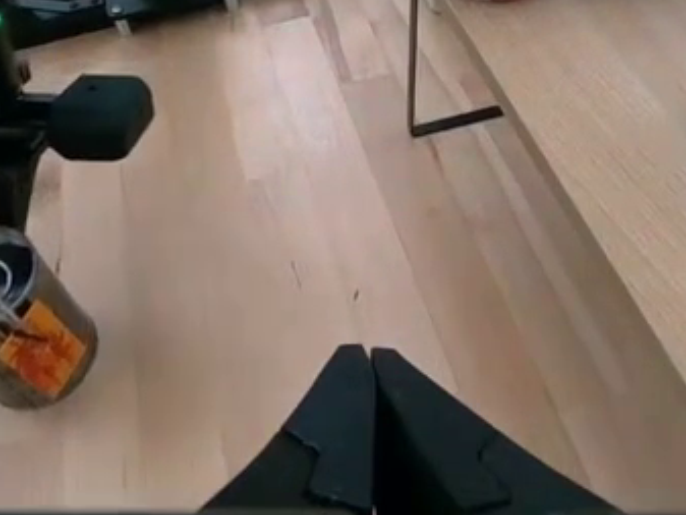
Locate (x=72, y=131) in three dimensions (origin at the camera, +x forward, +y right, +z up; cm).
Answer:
(32.1, -13.5, 6.3)

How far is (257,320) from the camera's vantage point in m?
0.425

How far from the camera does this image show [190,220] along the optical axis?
47.9 centimetres

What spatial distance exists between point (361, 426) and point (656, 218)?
0.231m

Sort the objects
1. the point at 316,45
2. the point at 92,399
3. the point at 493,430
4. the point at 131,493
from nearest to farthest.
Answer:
the point at 493,430
the point at 131,493
the point at 92,399
the point at 316,45

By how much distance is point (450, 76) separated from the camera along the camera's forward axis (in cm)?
54.8

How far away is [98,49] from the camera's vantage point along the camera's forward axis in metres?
0.613

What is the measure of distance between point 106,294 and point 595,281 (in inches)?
12.71

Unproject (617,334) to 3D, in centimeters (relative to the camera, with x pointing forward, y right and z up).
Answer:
(39.9, 16.3, -4.6)

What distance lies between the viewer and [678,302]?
245 mm

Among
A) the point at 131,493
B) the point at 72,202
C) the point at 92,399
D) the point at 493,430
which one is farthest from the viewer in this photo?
the point at 72,202

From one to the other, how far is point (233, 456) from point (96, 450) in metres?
0.083

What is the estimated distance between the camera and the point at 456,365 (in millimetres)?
395

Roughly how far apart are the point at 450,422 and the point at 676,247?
0.217m

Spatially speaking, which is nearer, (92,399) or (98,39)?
(92,399)

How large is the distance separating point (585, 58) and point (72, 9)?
493mm

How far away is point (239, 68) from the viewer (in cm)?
57.9

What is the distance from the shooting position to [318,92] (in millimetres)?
552

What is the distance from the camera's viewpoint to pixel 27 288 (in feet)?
1.096

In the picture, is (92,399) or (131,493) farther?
(92,399)

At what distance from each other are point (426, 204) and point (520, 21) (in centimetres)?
15.3

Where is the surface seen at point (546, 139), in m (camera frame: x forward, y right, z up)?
(0.300, 0.090, 0.053)
